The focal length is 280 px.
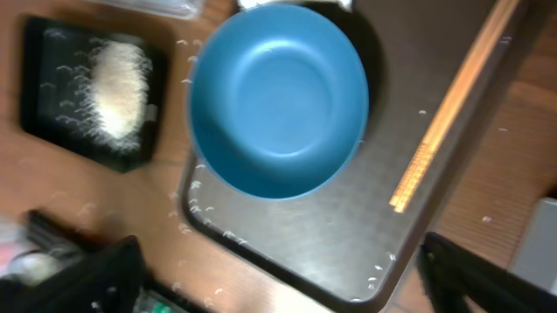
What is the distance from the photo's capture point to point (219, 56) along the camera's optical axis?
1.050 feet

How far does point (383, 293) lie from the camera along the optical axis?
1.050 feet

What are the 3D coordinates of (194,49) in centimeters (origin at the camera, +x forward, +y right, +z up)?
(37.1, -11.1, 14.1)

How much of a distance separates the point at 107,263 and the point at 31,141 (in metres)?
0.59

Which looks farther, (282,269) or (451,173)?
(282,269)

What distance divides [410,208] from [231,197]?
21.5 cm

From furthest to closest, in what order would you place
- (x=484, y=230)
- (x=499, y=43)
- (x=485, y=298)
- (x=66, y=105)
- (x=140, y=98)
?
(x=66, y=105) → (x=140, y=98) → (x=484, y=230) → (x=499, y=43) → (x=485, y=298)

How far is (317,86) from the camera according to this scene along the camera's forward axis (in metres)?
0.32

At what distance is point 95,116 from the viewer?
0.44 m

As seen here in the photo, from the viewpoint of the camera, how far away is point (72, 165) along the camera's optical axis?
1.557ft

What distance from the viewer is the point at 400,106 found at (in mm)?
295

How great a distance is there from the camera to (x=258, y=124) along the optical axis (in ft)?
1.13

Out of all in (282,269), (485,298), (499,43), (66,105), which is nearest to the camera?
(485,298)

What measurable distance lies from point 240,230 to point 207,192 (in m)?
0.07

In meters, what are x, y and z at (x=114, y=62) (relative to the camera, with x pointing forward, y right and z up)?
(0.413, -0.242, 0.139)

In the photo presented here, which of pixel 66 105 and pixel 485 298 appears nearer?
pixel 485 298

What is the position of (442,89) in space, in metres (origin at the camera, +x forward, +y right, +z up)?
(0.281, 0.162, 0.066)

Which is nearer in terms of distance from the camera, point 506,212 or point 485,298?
point 485,298

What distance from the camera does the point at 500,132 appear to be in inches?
10.63

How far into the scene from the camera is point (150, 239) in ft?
1.42

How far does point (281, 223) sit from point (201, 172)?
129mm

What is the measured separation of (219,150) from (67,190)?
1.098ft

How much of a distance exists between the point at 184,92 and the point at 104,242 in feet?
0.98
